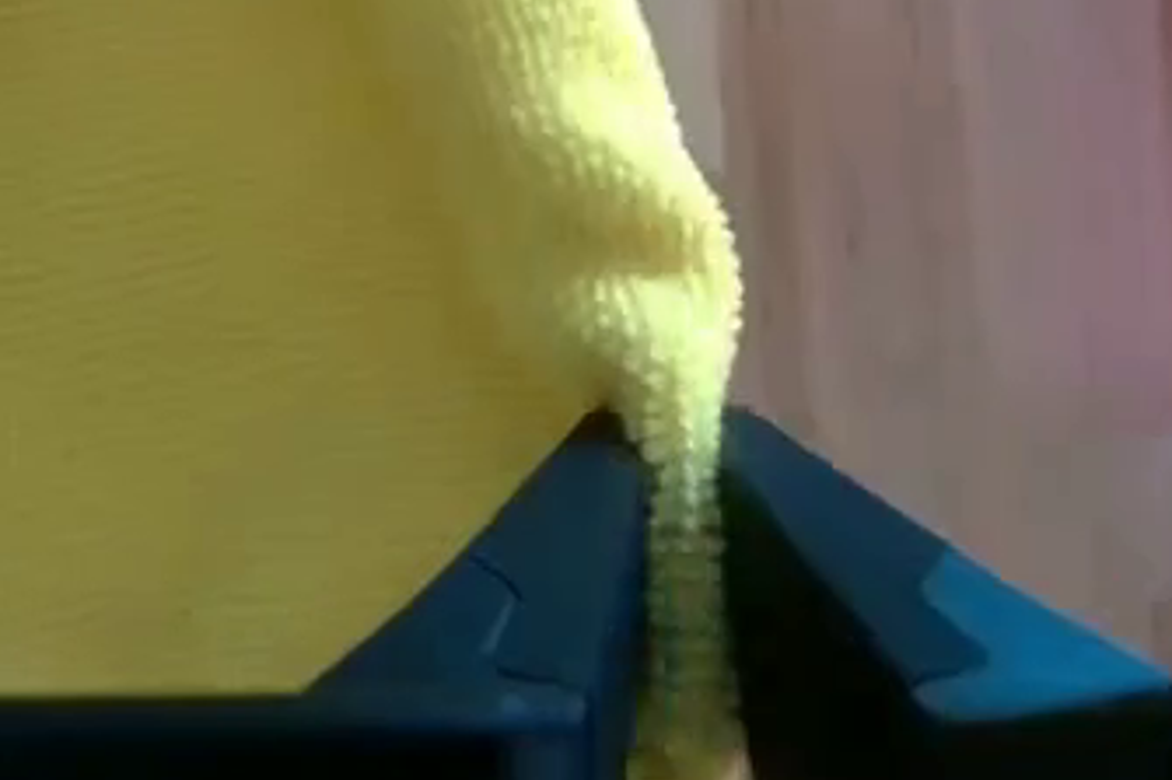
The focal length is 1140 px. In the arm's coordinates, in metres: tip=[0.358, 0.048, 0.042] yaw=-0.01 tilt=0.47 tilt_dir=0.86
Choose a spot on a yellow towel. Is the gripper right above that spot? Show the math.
Yellow towel: at (676, 344)
Where the gripper would land: (528, 397)
Error right in the picture ≈ -0.003 m
Error up in the picture ≈ 0.012 m
Picture right, in the arm's axes = (cos(yaw), sin(yaw)) = (cos(-0.01), sin(-0.01)) = (1.000, -0.010)
Picture up, in the arm's axes = (-sin(yaw), cos(yaw)) = (0.010, 1.000)
Move = error right × picture right + error up × picture up = -0.003 × (1.000, -0.010) + 0.012 × (0.010, 1.000) = (-0.003, 0.012) m
Goal = tip + move = (0.358, 0.048) + (-0.003, 0.012) = (0.355, 0.060) m
Length of the move = √((-0.003)² + 0.012²) = 0.012 m
Lined up (within 0.02 m)? 0.012 < 0.02, so yes
